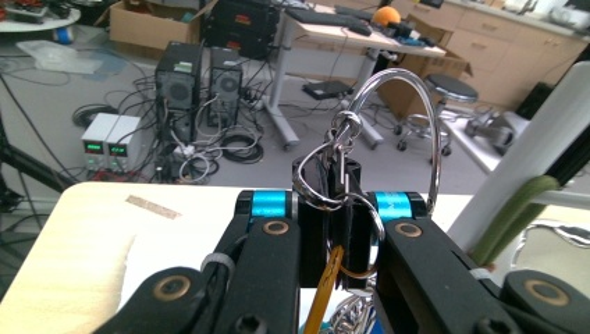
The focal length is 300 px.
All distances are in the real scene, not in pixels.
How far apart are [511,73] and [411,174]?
193.7 centimetres

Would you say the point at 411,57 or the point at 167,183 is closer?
the point at 167,183

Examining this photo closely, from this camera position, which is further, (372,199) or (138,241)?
(138,241)

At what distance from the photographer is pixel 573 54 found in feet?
9.19

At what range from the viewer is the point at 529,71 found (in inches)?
111.30

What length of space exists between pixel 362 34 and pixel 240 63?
61.5cm

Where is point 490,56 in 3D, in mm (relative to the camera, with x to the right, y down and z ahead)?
(1734, -982, 2664)

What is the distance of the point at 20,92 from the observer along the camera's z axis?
151.9cm

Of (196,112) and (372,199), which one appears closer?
(372,199)

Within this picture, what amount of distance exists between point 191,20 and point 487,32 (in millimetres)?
2395

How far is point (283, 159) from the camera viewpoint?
1.57 m

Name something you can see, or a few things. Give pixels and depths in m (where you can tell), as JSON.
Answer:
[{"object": "yellow tag", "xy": [323, 292], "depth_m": 0.076}, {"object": "ring", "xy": [409, 125]}]

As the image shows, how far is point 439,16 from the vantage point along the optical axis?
2383 millimetres

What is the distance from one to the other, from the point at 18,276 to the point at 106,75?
1929 mm

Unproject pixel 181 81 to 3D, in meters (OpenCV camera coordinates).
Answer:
(-0.491, -0.369, 1.301)

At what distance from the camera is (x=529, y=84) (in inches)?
114.60

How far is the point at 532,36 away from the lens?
262.8 centimetres

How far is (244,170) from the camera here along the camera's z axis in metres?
1.43
